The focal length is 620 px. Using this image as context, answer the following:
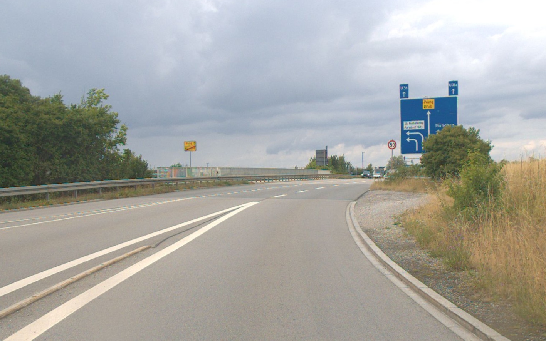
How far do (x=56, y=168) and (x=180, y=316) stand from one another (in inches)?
1132

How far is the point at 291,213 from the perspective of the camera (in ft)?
70.7

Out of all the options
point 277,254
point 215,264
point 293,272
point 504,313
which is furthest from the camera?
point 277,254

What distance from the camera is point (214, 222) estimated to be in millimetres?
18321

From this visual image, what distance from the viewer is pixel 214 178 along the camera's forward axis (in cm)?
4534

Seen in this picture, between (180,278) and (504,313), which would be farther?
(180,278)

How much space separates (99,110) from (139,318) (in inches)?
1242

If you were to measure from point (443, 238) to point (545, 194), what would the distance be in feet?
7.18

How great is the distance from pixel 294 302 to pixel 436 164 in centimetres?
2602

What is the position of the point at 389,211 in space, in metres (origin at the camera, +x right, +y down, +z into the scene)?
(3.83, 1.29, 20.47)

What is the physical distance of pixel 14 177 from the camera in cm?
3108

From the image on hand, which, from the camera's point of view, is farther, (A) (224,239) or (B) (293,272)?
(A) (224,239)

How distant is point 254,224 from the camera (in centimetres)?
1769

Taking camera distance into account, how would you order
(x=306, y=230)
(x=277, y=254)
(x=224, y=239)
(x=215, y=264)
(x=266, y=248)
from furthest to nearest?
(x=306, y=230)
(x=224, y=239)
(x=266, y=248)
(x=277, y=254)
(x=215, y=264)

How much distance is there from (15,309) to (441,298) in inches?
193

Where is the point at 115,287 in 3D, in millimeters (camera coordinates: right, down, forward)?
(-2113, 1499, 8341)

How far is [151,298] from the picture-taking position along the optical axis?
7.69m

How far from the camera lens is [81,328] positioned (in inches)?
246

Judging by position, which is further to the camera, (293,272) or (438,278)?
(293,272)

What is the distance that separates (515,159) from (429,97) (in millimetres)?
9519

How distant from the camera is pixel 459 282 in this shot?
844 cm

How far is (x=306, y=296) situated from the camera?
25.8 feet

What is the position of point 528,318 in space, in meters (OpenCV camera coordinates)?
(2.46, 1.35, 5.99)
